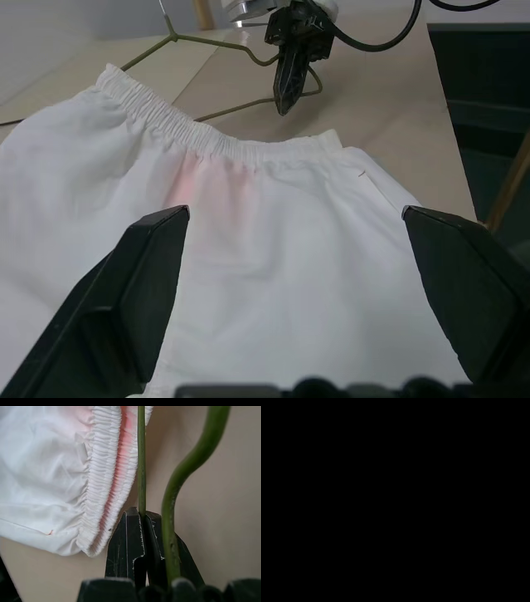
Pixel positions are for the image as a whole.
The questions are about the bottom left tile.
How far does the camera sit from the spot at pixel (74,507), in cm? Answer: 15.6 centimetres.
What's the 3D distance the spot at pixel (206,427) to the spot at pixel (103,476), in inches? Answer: 3.7 inches.
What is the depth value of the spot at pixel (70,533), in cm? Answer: 16.1 centimetres.
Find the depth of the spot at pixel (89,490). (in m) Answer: 0.143 metres.
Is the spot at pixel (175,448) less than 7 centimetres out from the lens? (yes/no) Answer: No.
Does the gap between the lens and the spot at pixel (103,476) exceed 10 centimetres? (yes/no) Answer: Yes.
